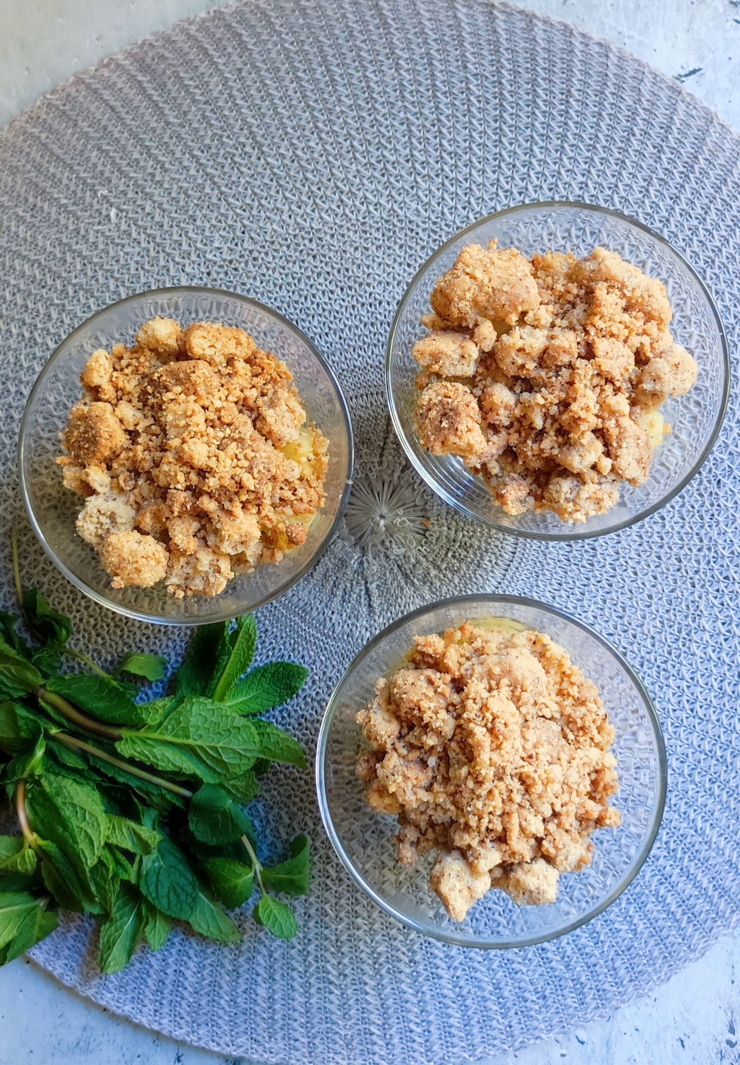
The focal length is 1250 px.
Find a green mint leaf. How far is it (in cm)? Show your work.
Location: (196, 741)
Opposite edges: (118, 741), (260, 744)
Size in pixels = √((260 − 118)² + (744 − 741)²) = 142 px
Actual size ≈ 4.7 cm
Distance = focal length × actual size / size in pixels = 1250 × 4.7 / 142 = 41.4 cm
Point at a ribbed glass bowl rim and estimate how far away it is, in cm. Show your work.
Location: (472, 938)
Opposite edges: (418, 609), (561, 935)
Size in pixels = √((561 − 418)² + (935 − 609)²) = 356 px
Actual size ≈ 11.9 cm
Distance = focal length × actual size / size in pixels = 1250 × 11.9 / 356 = 41.8 cm
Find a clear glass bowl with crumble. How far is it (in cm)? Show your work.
Location: (380, 828)
Opposite edges: (316, 784), (664, 774)
Size in pixels = √((664 − 316)² + (784 − 774)²) = 348 px
Actual size ≈ 11.7 cm
Distance = focal length × actual size / size in pixels = 1250 × 11.7 / 348 = 42.0 cm
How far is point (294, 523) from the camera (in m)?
0.411
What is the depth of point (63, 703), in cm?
42.4
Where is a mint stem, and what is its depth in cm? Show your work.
Location: (122, 764)
Opposite edges: (53, 734), (192, 797)
Size in pixels = √((192 − 53)² + (797 − 734)²) = 153 px
Actual size ≈ 5.2 cm
Distance = focal length × actual size / size in pixels = 1250 × 5.2 / 153 = 42.5 cm
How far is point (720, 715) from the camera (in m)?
0.458
